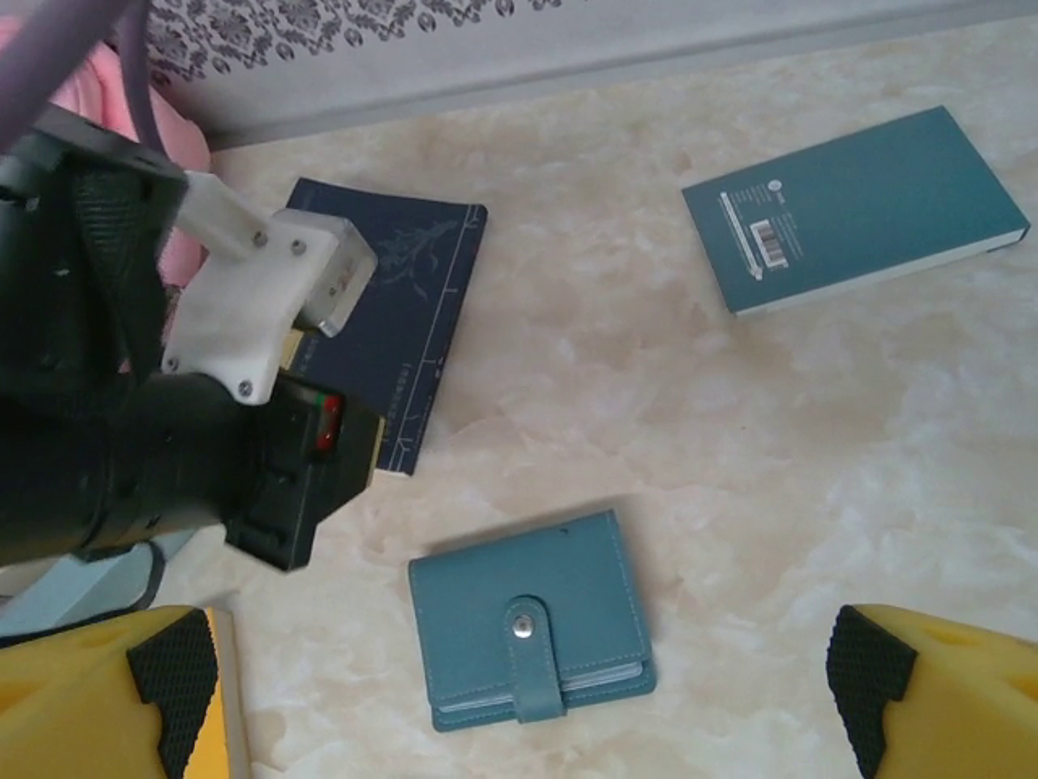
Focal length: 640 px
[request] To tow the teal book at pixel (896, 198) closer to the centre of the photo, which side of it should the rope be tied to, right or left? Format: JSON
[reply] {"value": "left"}
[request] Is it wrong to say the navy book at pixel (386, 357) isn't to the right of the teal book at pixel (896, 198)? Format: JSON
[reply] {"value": "no"}
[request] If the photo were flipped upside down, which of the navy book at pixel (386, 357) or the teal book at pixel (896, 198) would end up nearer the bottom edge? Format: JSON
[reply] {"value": "the teal book"}
